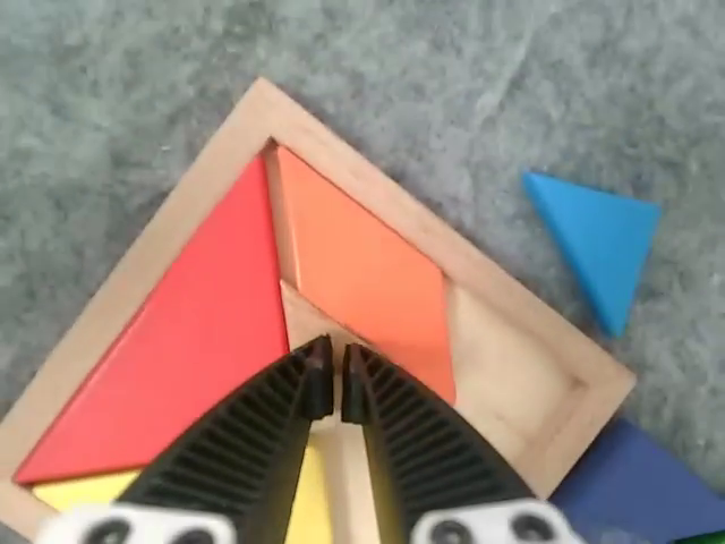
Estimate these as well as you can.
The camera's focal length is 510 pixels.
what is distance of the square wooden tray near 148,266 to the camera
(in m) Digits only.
0.126
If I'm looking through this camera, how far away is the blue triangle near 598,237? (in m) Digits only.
0.128
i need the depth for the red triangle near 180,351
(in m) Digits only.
0.127
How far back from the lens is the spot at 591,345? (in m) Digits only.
0.132
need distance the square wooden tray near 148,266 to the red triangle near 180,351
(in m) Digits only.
0.022
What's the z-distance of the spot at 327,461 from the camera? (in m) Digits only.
0.132
